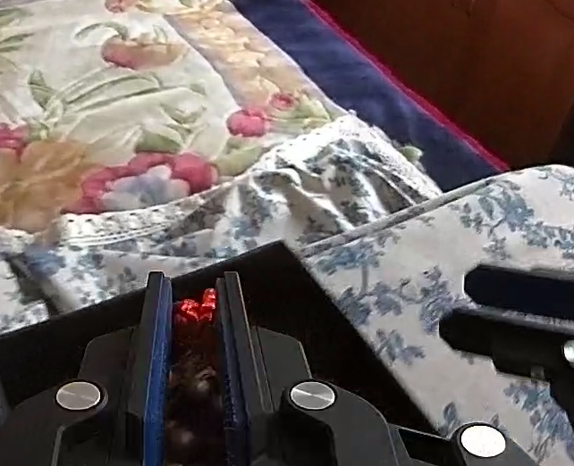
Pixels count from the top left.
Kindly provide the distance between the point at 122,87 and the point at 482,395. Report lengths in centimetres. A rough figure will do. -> 78
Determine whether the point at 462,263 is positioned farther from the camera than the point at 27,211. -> no
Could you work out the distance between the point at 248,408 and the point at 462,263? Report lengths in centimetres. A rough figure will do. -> 26
